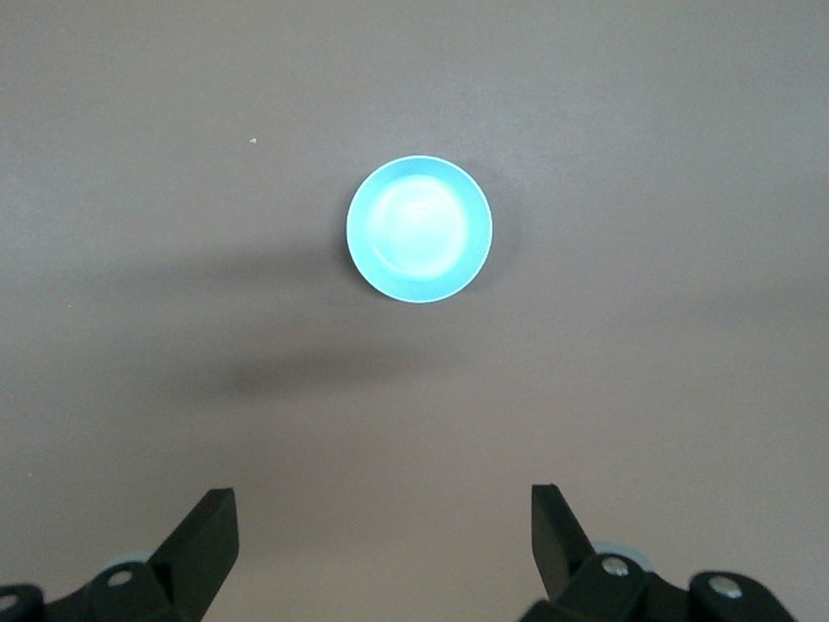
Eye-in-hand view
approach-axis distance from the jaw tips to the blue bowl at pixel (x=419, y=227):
301 mm
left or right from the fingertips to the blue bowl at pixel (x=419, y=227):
right
